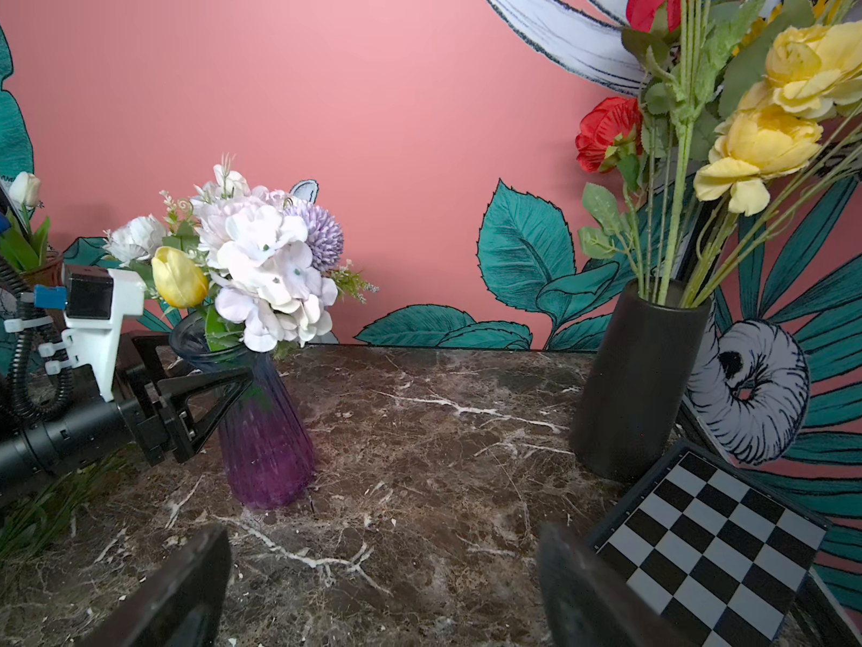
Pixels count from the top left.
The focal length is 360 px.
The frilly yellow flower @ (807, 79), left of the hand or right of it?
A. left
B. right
B.

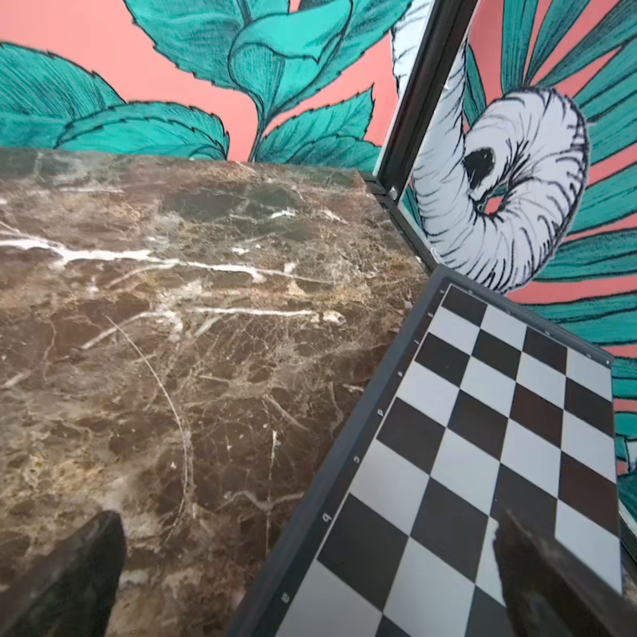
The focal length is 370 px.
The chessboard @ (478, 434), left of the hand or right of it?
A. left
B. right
B.

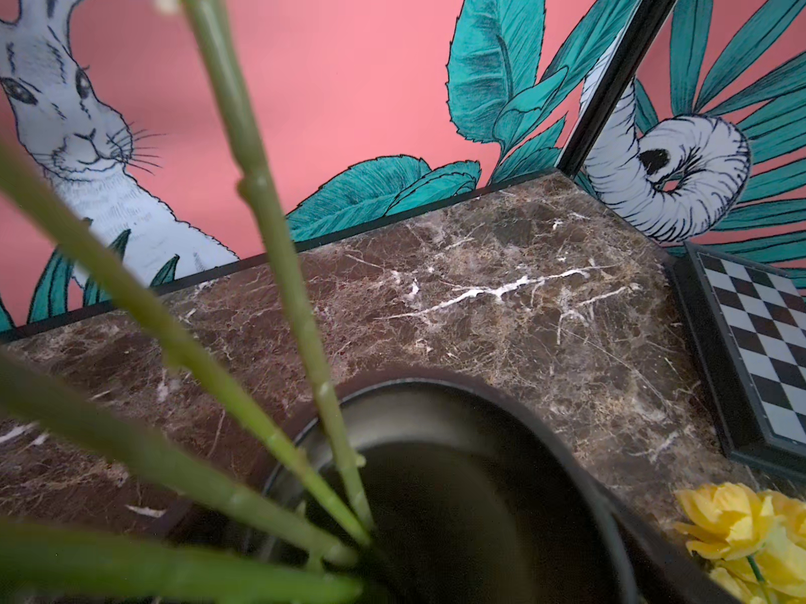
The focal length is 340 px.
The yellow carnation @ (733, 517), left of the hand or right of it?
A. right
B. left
A.

